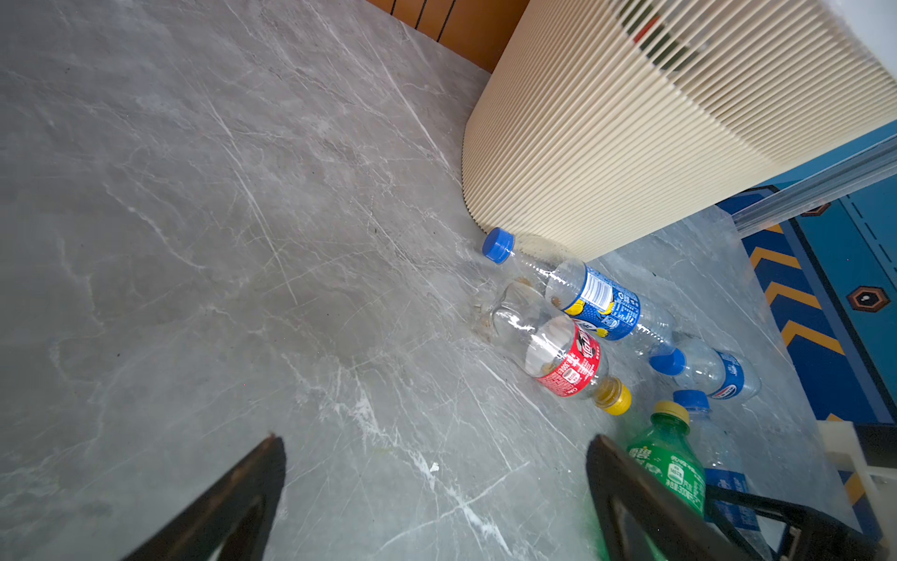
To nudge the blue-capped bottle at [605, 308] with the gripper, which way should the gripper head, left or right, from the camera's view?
Right
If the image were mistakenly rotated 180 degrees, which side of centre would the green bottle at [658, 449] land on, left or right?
Left
